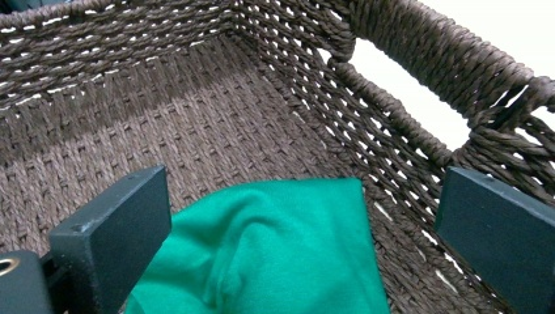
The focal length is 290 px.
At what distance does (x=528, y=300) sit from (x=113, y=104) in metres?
0.275

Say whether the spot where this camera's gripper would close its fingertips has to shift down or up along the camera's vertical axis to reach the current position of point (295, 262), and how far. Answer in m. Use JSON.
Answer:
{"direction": "down", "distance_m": 0.040}

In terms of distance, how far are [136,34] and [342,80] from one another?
0.180m

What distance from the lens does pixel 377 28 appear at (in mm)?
141

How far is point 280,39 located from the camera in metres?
0.222

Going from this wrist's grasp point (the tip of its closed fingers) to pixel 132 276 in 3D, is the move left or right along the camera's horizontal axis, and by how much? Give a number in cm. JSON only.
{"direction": "left", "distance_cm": 4.6}

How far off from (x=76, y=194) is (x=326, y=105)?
0.188m

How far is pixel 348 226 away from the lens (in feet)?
0.492

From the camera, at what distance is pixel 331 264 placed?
0.417ft

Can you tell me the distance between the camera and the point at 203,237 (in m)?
0.156

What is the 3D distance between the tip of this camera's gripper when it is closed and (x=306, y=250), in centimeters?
4.0

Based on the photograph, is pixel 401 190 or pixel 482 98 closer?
pixel 482 98

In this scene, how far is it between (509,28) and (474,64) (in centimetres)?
30.5

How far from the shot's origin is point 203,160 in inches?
8.41

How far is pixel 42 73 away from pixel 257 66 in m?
0.174

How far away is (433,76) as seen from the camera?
126 millimetres

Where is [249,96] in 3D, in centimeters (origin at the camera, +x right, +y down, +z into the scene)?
(-2.5, -5.3, 24.8)

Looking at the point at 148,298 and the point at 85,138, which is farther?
the point at 85,138

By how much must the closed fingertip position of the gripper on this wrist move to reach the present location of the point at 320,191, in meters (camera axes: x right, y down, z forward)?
(0.013, 0.011, 0.040)

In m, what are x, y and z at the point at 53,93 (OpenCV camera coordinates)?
(-0.193, -0.055, 0.242)

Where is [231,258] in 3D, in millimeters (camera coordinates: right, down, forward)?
(-23, 50, 141)

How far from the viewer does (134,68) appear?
260mm

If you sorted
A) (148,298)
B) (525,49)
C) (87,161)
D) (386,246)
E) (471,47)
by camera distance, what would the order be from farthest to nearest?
(525,49) > (87,161) > (386,246) > (148,298) > (471,47)

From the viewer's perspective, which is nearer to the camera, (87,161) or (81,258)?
(81,258)

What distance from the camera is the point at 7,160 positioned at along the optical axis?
20.7 cm

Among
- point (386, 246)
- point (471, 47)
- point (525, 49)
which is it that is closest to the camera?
point (471, 47)

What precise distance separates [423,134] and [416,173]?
2.8 cm
